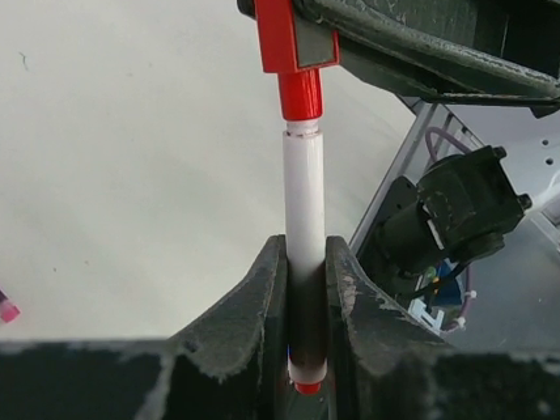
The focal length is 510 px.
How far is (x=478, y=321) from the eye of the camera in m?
0.553

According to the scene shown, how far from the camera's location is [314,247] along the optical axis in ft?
0.382

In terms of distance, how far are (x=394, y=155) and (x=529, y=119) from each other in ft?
0.772

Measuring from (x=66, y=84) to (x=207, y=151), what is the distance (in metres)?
0.125

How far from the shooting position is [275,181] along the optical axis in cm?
48.5

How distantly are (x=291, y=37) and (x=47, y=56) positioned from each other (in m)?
0.379

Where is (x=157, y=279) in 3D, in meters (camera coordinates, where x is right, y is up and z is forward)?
(-0.088, -0.050, 0.380)

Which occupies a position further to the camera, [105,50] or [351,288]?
[105,50]

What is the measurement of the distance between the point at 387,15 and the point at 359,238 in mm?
418

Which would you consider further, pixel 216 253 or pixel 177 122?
pixel 177 122

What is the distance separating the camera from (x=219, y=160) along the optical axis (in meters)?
0.460

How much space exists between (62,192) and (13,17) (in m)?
0.159

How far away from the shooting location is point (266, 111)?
521mm

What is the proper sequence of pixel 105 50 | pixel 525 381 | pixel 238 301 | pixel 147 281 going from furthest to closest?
pixel 105 50 → pixel 147 281 → pixel 238 301 → pixel 525 381

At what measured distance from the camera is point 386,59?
0.122 m

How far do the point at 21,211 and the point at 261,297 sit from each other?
0.301 m

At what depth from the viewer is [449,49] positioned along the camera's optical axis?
0.109 m

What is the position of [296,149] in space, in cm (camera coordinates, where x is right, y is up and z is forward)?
(0.4, 1.3, 10.8)

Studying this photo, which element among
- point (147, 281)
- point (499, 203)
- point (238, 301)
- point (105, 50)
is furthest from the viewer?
point (105, 50)

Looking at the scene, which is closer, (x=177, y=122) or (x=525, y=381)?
(x=525, y=381)

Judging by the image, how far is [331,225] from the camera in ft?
1.645

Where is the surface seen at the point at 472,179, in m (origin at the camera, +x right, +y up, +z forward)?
(0.160, 0.025, 0.413)

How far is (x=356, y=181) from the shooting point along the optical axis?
0.551m
